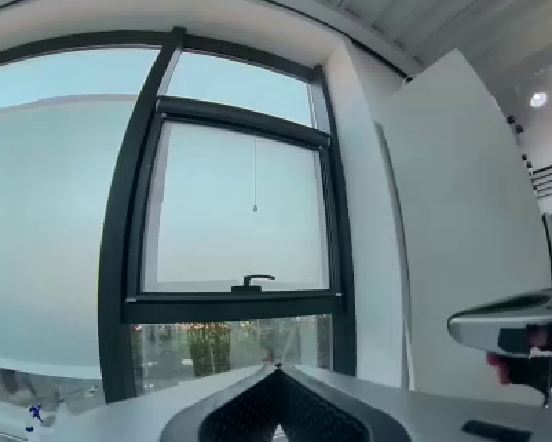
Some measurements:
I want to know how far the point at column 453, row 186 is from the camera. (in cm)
51.1cm
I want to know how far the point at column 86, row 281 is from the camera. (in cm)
54.4cm
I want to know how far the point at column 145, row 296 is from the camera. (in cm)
57.0cm
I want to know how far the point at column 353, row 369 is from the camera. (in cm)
71.1cm
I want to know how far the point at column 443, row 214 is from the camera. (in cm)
52.9cm
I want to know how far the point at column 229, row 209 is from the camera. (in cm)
86.1cm
